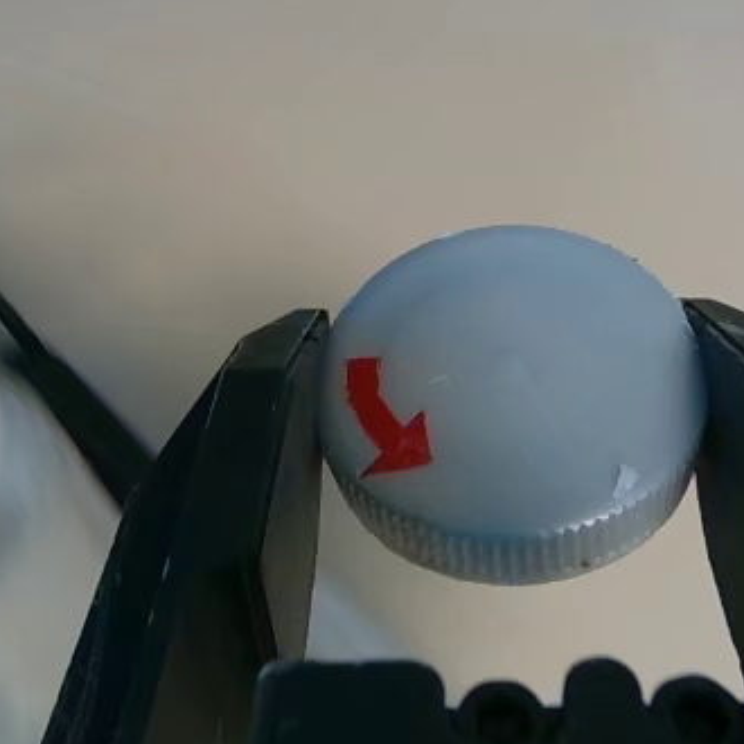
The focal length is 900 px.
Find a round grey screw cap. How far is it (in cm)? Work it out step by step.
Pixel: (510, 400)
Opposite edges: (321, 405), (704, 405)
Span in pixels = 704 − 321 = 383 px
Physical span ≈ 5.0 cm
Depth = focal length × physical span / span in pixels = 900 × 5.0 / 383 = 11.7 cm
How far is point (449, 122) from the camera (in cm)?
42.8
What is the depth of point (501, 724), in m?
0.067
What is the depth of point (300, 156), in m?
0.408
